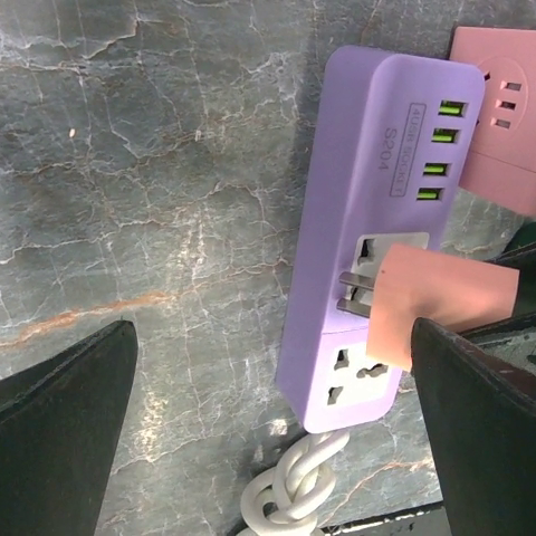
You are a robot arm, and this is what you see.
[request] Which side of the purple power strip do I nudge, right or left, so it ends up farther from the middle of the image?
1) right
2) left
[reply] 2) left
[request] If arms enter from the left and right edges of the photo and the nearer arm always does the grasp, should the left arm take the purple power strip?
1) yes
2) no
[reply] 2) no
